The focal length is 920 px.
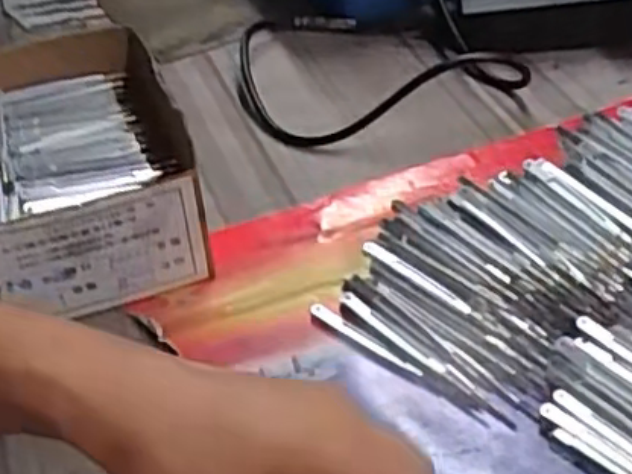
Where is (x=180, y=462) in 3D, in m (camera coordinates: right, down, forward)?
(-0.044, 0.073, 0.299)

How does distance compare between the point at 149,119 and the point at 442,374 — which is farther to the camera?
the point at 149,119

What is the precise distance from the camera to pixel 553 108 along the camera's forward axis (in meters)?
0.587

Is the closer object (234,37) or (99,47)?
(99,47)

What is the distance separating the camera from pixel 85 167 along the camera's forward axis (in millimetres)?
507

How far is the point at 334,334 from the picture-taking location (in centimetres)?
45.1

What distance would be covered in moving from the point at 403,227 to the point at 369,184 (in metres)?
0.053

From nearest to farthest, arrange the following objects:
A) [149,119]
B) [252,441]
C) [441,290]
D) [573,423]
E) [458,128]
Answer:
[252,441] < [573,423] < [441,290] < [149,119] < [458,128]

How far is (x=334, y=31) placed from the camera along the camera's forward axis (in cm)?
64.4

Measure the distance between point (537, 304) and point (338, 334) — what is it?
0.097 m

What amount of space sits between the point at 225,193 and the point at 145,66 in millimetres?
86

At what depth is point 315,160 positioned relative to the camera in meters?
0.549

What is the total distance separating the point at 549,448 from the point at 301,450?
0.464 ft

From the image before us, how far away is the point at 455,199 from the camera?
480 millimetres

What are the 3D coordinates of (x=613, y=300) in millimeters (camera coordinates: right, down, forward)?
(141, 30, 432)

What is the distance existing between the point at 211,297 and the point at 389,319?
0.094 meters

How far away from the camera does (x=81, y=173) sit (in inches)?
19.66

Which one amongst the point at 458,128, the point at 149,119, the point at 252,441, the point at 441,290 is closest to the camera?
the point at 252,441

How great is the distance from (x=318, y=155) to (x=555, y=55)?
0.178 meters

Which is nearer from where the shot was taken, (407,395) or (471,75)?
(407,395)

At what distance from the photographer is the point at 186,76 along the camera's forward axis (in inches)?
24.16

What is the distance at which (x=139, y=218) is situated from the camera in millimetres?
443

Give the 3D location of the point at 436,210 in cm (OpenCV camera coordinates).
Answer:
(6.3, -1.4, 47.9)
